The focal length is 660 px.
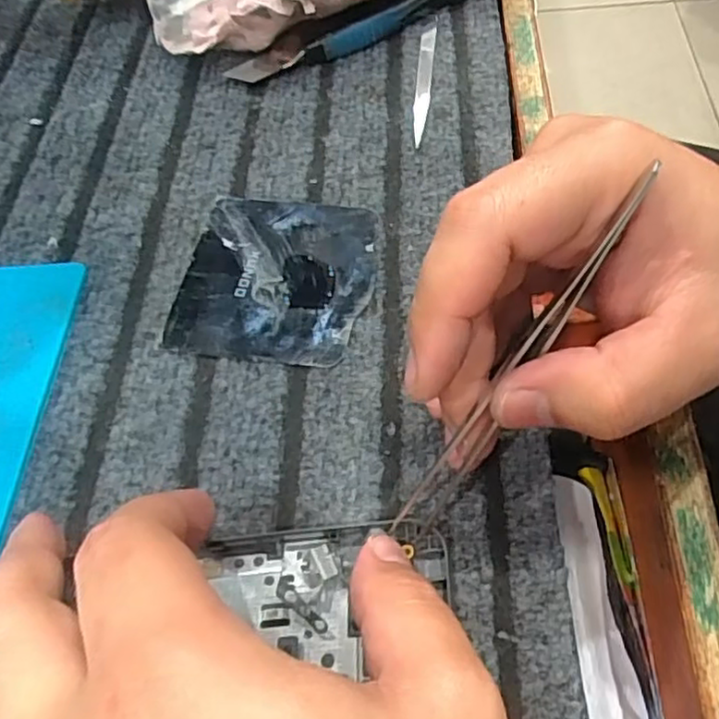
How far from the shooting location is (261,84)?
1.116 ft

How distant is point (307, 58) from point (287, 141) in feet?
0.178

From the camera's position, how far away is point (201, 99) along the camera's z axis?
345 mm

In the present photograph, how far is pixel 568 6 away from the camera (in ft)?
4.872

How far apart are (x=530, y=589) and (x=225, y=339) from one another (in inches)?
5.75

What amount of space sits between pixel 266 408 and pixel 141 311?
7.3 centimetres

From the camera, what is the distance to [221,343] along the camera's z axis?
10.73 inches

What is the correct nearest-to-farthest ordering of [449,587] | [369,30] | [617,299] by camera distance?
[617,299], [449,587], [369,30]

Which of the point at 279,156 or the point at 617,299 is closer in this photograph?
the point at 617,299

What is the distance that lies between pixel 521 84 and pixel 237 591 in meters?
0.259

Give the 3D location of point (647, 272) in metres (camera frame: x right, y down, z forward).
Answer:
(0.079, -0.024, 0.168)

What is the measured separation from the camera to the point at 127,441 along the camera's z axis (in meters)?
0.263

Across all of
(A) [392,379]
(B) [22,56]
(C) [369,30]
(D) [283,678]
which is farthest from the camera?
(B) [22,56]

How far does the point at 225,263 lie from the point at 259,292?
0.074 feet

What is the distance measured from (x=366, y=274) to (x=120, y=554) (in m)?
0.145

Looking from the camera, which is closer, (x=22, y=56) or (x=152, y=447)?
(x=152, y=447)

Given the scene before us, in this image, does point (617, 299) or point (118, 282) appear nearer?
point (617, 299)

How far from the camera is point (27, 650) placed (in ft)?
0.555

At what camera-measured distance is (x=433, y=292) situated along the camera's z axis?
0.161m

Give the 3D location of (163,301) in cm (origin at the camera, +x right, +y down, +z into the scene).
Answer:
(-7.8, -2.6, 28.9)

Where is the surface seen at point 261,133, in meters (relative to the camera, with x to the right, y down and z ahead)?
(-0.046, -0.112, 0.327)

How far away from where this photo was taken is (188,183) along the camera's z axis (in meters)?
0.318

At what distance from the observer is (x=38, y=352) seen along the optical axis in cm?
28.6
